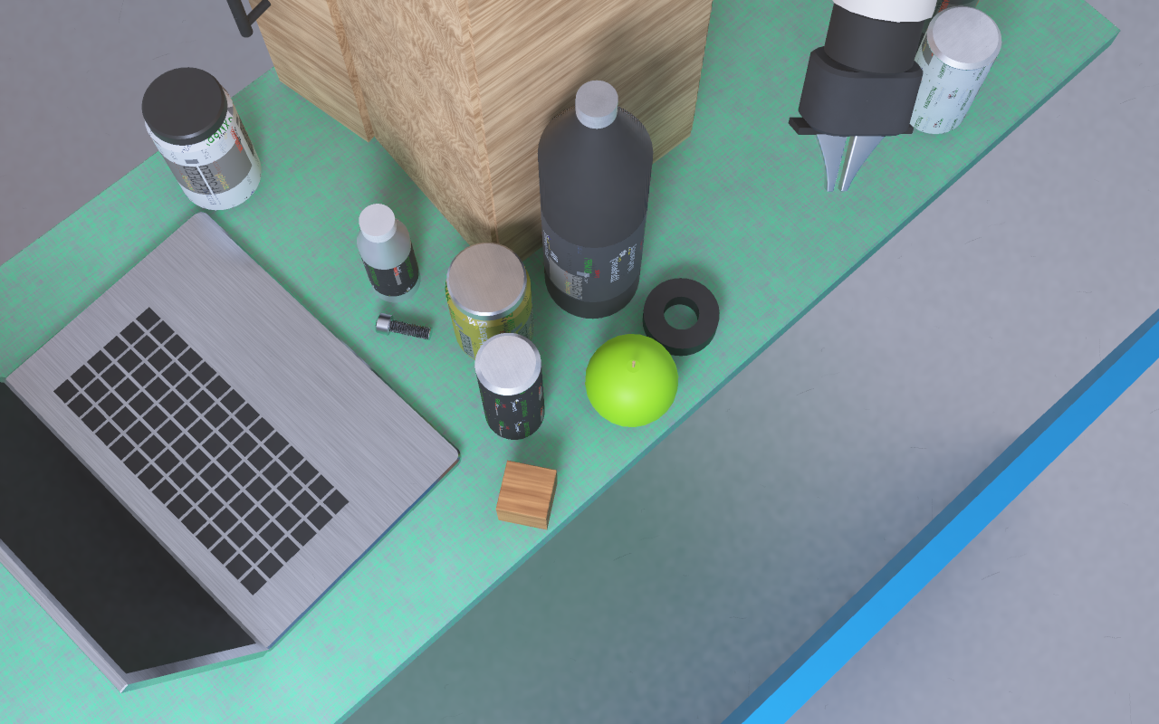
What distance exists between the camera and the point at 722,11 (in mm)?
1334

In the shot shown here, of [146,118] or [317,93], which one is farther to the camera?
[317,93]

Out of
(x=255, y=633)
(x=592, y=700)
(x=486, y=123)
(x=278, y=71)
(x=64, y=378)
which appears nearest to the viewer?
(x=486, y=123)

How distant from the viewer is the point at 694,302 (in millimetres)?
1210

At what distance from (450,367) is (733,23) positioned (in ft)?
1.48

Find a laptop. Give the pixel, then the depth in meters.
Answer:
(199, 464), 1.162 meters

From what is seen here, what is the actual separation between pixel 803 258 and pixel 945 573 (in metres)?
0.95

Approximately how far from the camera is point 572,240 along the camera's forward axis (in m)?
1.07

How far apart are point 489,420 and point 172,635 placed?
314mm

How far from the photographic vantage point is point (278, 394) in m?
1.19

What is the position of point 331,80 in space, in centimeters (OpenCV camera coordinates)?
(-22.3, -25.4, 120.7)

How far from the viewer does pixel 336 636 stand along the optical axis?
1125 millimetres

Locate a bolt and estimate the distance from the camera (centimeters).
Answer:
(401, 328), 120.5 centimeters

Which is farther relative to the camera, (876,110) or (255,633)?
(255,633)

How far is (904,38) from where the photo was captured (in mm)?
994

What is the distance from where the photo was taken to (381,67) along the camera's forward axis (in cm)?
109.2

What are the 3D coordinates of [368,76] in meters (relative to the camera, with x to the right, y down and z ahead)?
(-0.182, -0.246, 1.150)

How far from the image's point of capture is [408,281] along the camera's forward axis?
119.9cm

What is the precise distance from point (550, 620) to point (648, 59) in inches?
43.78
